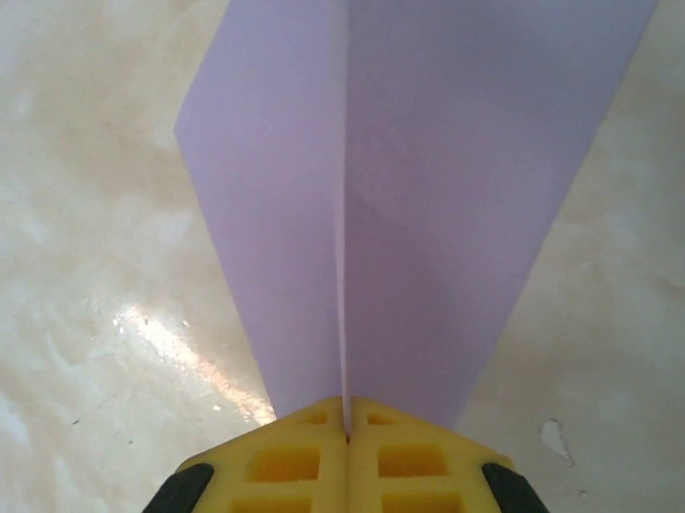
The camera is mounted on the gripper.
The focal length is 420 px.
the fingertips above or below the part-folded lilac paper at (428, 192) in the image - below
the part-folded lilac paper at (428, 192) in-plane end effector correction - 20 mm to the right; 43 mm up
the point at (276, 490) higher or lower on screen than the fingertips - lower
